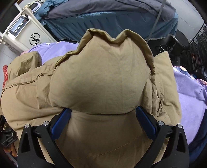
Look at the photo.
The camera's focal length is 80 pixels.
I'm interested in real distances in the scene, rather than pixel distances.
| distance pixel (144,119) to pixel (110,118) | 45 mm |
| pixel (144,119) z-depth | 77 mm |
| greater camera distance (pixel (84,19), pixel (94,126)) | pixel (84,19) |
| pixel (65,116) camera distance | 88 mm |
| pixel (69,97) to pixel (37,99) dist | 61 mm |
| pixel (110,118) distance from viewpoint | 100 mm |
